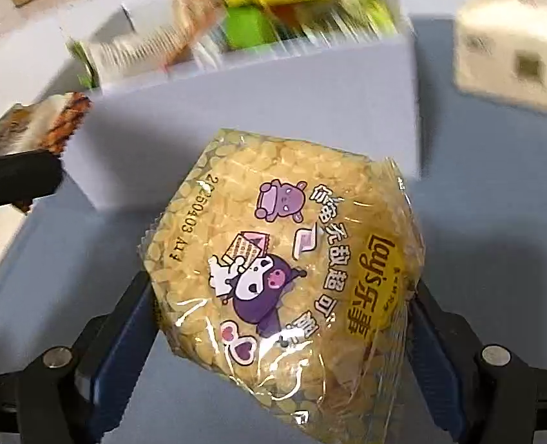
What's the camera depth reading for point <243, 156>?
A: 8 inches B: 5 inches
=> B
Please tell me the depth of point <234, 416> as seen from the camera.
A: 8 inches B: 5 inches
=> A
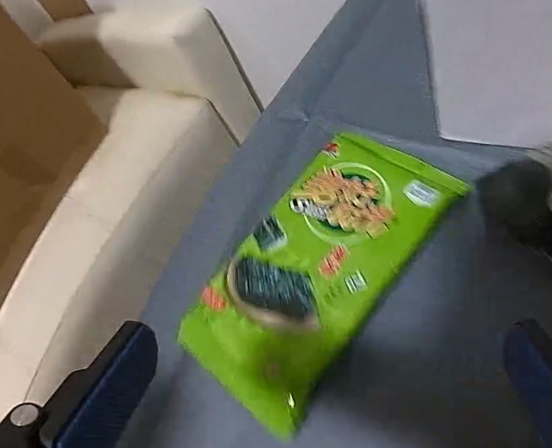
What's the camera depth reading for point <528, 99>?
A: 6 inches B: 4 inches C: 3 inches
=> A
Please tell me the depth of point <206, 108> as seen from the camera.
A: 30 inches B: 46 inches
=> A
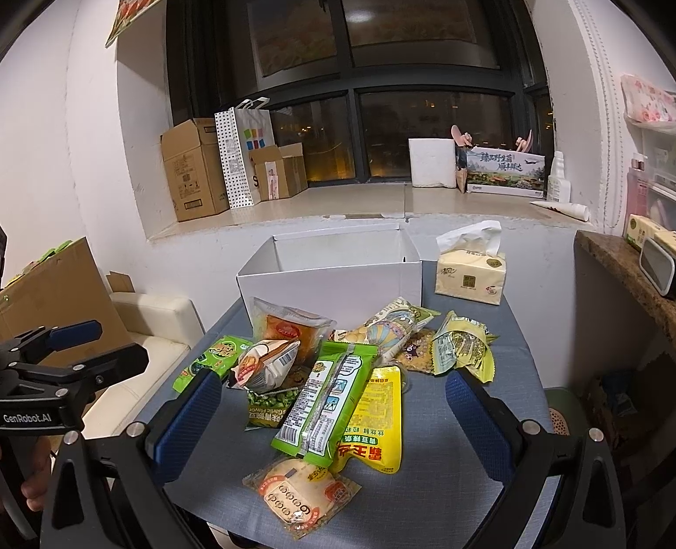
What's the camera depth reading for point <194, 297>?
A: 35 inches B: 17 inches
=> A
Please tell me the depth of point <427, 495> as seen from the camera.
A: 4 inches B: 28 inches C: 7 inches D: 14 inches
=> C
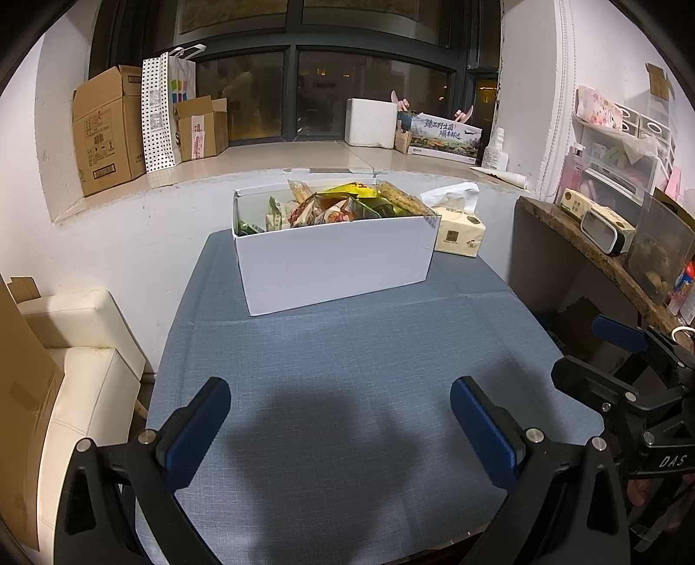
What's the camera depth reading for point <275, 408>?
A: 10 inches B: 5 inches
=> A
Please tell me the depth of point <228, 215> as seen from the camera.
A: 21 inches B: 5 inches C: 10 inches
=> A
